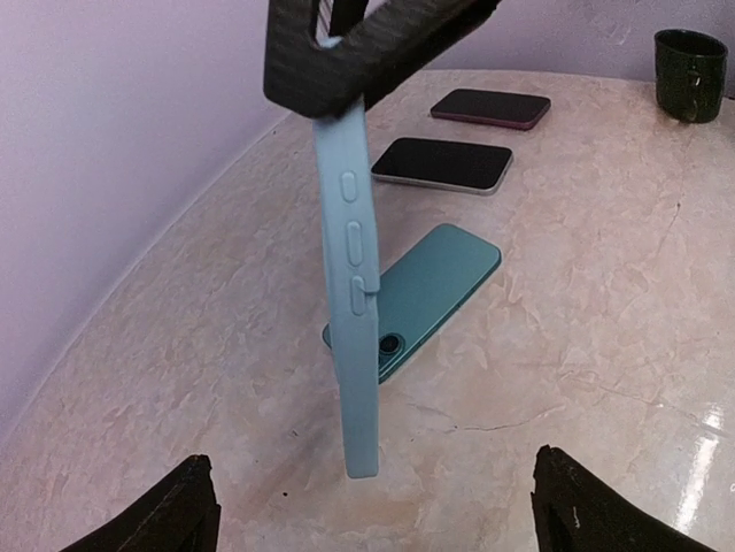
please estimate depth for pixel (317, 67)
Answer in metres.
Answer:
0.075
Please tell me the depth of pixel (445, 114) as seen from the camera. Answer in metres.
Answer:
0.475
Tell me the distance from the viewpoint to pixel (391, 122). Answer in metres.
Answer:
0.518
the depth at pixel (602, 177) in metres?
Answer:
0.328
In three-dimensional space, how far apart are pixel (48, 169) and pixel (226, 340) in metres?
Answer:
0.364
